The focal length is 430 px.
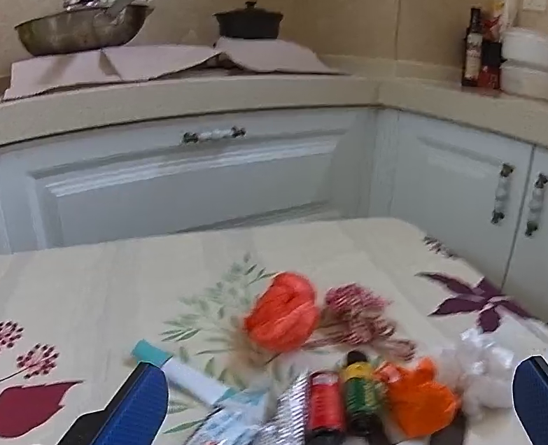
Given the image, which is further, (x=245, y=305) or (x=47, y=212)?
(x=47, y=212)

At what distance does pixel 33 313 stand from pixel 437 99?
78.1cm

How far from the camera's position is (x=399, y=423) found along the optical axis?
0.24 m

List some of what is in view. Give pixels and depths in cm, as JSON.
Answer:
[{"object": "crumpled white bag", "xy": [481, 373], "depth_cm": 26.1}, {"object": "orange plastic bag", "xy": [280, 313], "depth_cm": 31.3}, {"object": "red tube", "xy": [325, 418], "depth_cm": 24.1}, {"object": "green bottle", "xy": [363, 394], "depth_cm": 25.8}, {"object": "red-white cloth scrap", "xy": [361, 316], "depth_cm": 34.7}, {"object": "foil blister pack", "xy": [280, 432], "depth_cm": 23.8}]

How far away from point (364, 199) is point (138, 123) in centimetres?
58.1

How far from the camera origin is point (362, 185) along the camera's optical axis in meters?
1.01

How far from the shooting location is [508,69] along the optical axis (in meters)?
1.01

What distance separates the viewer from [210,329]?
35.9 centimetres

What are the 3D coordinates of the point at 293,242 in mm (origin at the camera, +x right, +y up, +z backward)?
(24, -24, -523)

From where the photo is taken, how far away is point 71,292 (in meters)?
0.41

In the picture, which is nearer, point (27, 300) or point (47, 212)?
point (27, 300)

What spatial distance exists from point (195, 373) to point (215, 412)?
60mm

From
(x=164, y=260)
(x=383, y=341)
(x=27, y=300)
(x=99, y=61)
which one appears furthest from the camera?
(x=99, y=61)

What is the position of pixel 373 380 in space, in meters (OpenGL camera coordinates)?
(0.066, -0.108, -0.272)

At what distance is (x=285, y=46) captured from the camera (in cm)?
99.1

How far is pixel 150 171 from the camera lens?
73.7cm

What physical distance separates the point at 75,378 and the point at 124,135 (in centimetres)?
48.1

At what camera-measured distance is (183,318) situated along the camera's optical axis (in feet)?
1.24
